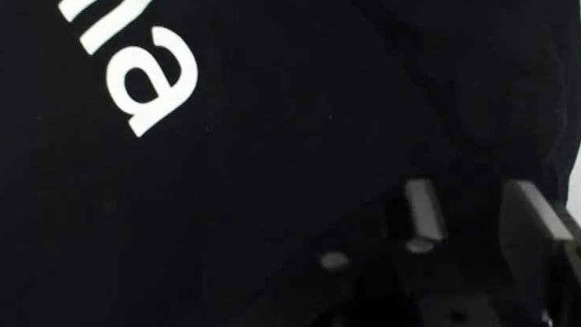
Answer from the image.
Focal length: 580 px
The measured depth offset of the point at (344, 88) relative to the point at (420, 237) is 0.106 m.
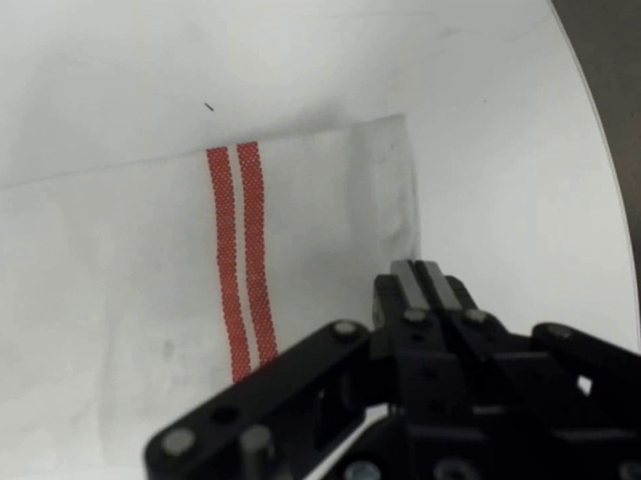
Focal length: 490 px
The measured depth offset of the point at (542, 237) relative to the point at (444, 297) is 0.107 m.
